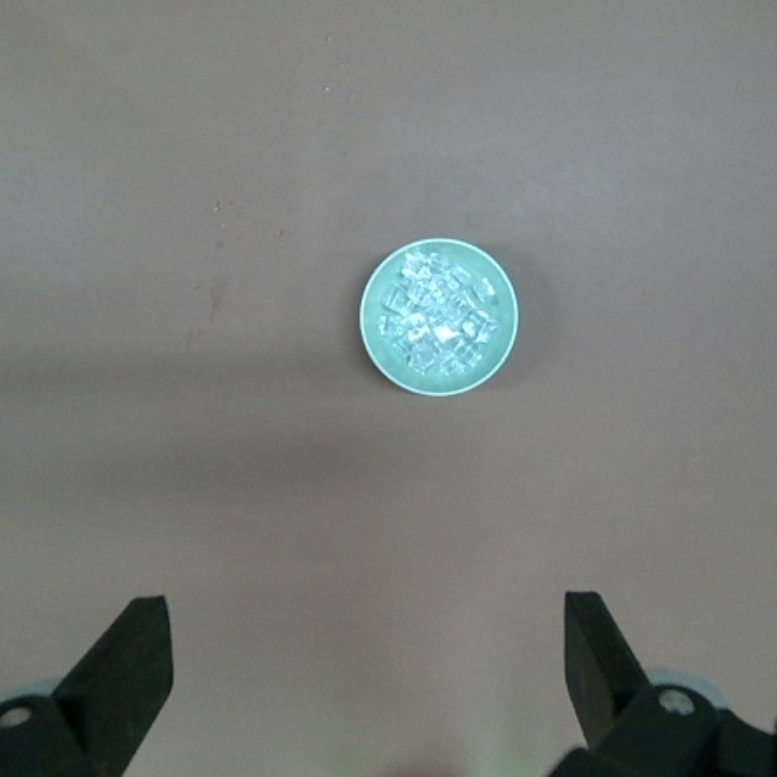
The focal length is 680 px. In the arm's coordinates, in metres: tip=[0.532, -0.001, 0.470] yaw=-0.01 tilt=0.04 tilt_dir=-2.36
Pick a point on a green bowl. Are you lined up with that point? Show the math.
Green bowl: at (461, 254)
Spot straight below the gripper: (408, 356)
Error right in the picture ≈ 0.047 m
Error up in the picture ≈ 0.090 m
Picture right, in the arm's axes = (cos(yaw), sin(yaw)) = (cos(-0.01), sin(-0.01)) = (1.000, -0.010)
Picture up, in the arm's axes = (-sin(yaw), cos(yaw)) = (0.010, 1.000)
Move = error right × picture right + error up × picture up = 0.047 × (1.000, -0.010) + 0.090 × (0.010, 1.000) = (0.048, 0.090) m
New position = tip + move = (0.532, -0.001) + (0.048, 0.090) = (0.580, 0.089) m
Length of the move = √(0.048² + 0.090²) = 0.102 m
Lined up (within 0.02 m)? 0.102 ≥ 0.02, so no
